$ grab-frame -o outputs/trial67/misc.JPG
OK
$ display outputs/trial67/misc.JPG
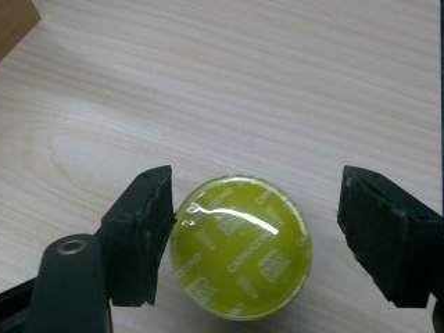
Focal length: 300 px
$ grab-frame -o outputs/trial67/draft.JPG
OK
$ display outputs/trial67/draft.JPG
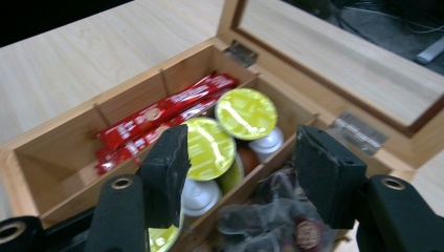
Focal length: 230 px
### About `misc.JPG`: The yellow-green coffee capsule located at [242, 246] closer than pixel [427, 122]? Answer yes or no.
Yes

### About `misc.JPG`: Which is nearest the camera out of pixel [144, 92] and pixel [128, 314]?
Pixel [128, 314]

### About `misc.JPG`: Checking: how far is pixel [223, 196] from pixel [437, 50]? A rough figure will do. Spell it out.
Twenty-two centimetres

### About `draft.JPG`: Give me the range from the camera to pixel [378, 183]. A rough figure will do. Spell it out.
Six centimetres

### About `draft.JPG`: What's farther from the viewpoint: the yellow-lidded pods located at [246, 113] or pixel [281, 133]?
Pixel [281, 133]

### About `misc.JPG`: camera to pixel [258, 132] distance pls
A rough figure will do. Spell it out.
Seventeen centimetres

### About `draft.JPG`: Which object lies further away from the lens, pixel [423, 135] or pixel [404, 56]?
Pixel [404, 56]

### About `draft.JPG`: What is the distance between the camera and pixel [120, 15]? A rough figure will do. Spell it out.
Forty-four centimetres

